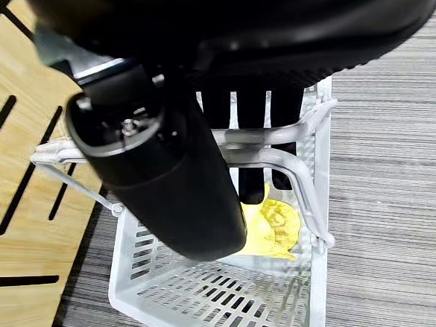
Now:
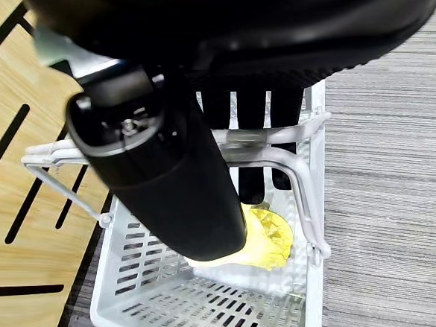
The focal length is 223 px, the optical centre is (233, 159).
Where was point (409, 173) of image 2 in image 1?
[400, 158]
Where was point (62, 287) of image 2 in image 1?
[57, 277]
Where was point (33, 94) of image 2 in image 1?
[20, 85]
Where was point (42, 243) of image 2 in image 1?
[36, 234]
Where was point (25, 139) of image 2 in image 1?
[14, 130]
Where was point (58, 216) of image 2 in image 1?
[51, 207]
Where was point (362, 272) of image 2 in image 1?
[353, 255]
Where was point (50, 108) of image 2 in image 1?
[37, 99]
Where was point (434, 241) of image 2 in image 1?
[424, 223]
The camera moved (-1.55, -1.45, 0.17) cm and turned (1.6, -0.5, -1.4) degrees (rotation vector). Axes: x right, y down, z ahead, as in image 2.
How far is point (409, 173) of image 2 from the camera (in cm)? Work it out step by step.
In image 1: (400, 158)
Lens distortion: small
Without the rotation = (400, 158) rotated by (-1.6, 0.5, 1.4) degrees = (403, 168)
Shift in x = 403 - 409 = -6 px, too small to triangulate
Depth: about 60.7 cm
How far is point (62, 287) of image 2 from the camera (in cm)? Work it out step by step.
In image 1: (57, 277)
Lens distortion: small
Without the rotation = (57, 277) rotated by (-1.6, 0.5, 1.4) degrees = (55, 280)
Shift in x = 55 - 62 = -7 px, too small to triangulate
Depth: about 50.3 cm
